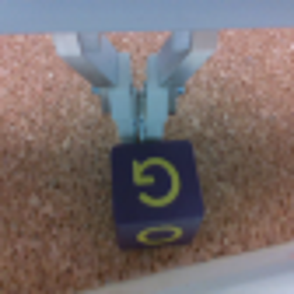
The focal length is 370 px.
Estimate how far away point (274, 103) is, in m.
0.217
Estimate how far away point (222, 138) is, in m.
0.203
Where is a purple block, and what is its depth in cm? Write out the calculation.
Pixel: (155, 190)
Opposite edges: (113, 194), (197, 194)
Size in pixels = 197 - 113 = 84 px
Real size ≈ 3.3 cm
Distance = focal length · real size / size in pixels = 370 · 3.3 / 84 = 14.5 cm
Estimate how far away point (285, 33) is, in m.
0.247
